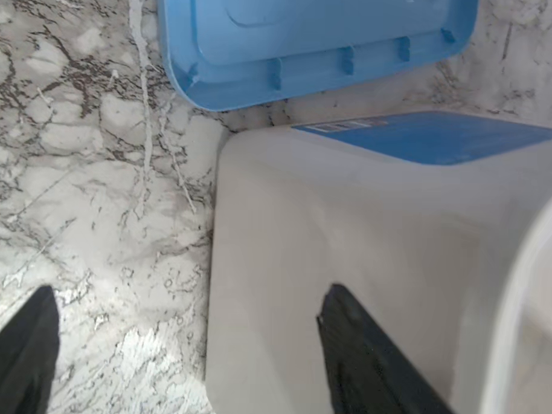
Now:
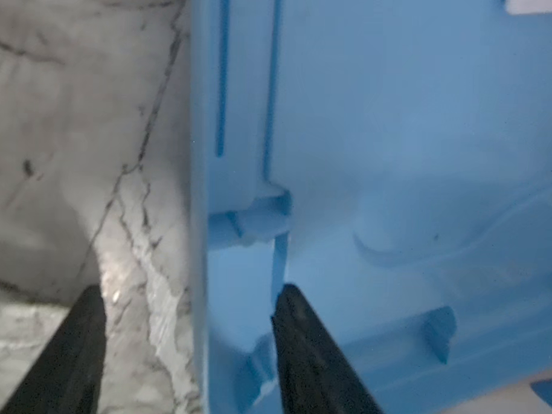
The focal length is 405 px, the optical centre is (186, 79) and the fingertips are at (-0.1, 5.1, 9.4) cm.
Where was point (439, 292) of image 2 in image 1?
[272, 50]
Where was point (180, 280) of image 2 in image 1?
out of view
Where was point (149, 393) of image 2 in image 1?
[128, 58]
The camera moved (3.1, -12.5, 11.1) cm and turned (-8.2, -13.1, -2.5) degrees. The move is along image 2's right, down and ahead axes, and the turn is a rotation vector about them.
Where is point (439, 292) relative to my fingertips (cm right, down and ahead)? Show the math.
Same point in image 1: (272, 50)
Lens distortion: small
Without the rotation = (272, 50) rotated by (8.2, 13.1, 2.5) degrees = (382, -8)
Disparity in y = -8 - 292 = -300 px
Pixels from centre = -8 - 79 = -87 px
Depth = (focal length * move down - pixels from centre * move ahead) / disparity = (405 * (-12.5) - (-87) * 11.1) / (-300) = (-5062.5 - (-965.7)) / (-300) = -4096.8 / (-300) = 13.7 cm
Right of the camera: about 8.6 cm
Down from the camera: about 6.7 cm
From the fingertips = (right, down, depth) - fingertips = (8.6, 6.7, 13.7) - (-0.1, 5.1, 9.4) = (8.7, 1.6, 4.3) cm
Between the fingers? no
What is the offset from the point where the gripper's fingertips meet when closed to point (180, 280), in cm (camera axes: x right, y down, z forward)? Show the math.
Same point in image 1: out of view, so can't triangulate
Estimated depth: about 10.5 cm
Right of the camera: about -0.2 cm
Down from the camera: about 4.9 cm
From the fingertips = (right, down, depth) - fingertips = (-0.2, 4.9, 10.5) - (-0.1, 5.1, 9.4) = (-0.1, -0.2, 1.1) cm
Between the fingers? maybe
